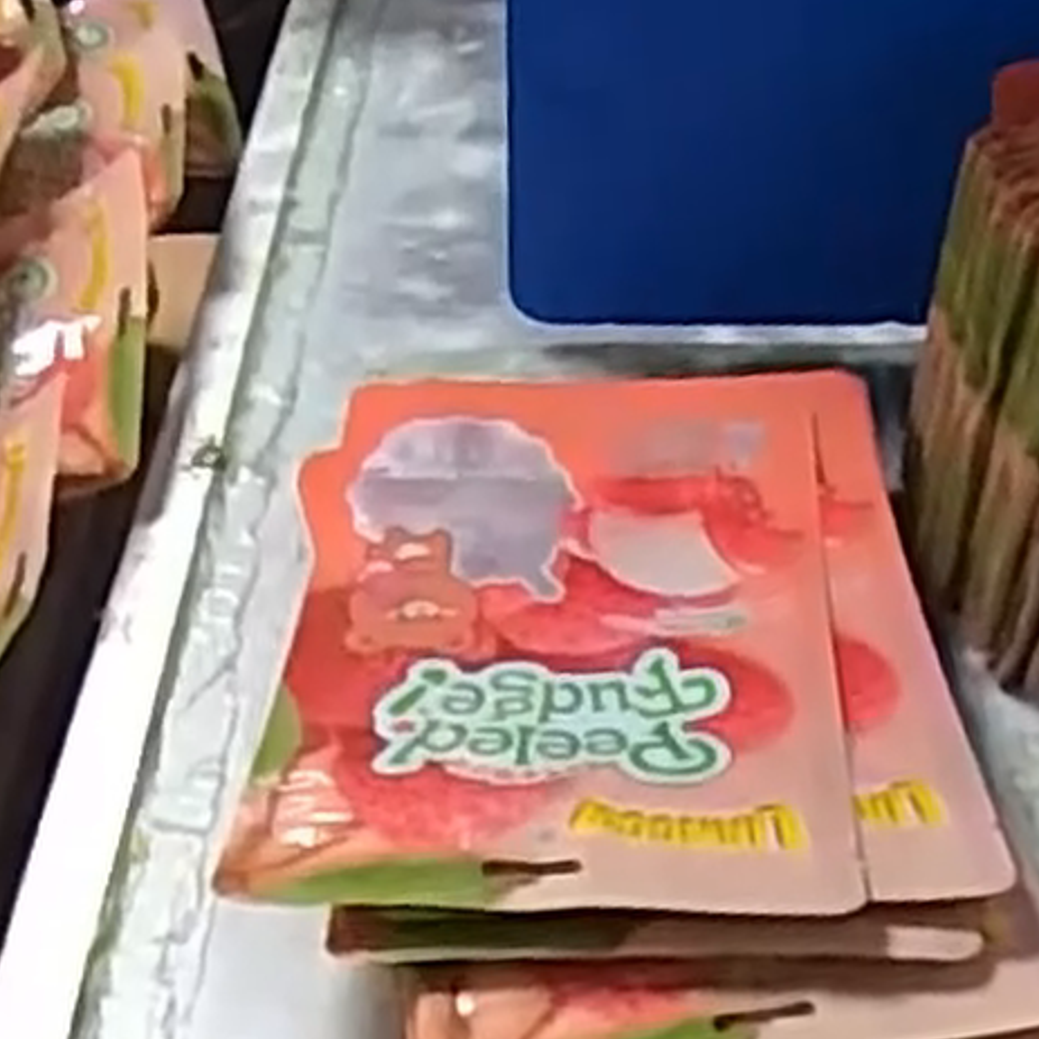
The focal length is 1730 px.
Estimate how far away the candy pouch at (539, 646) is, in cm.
50.6
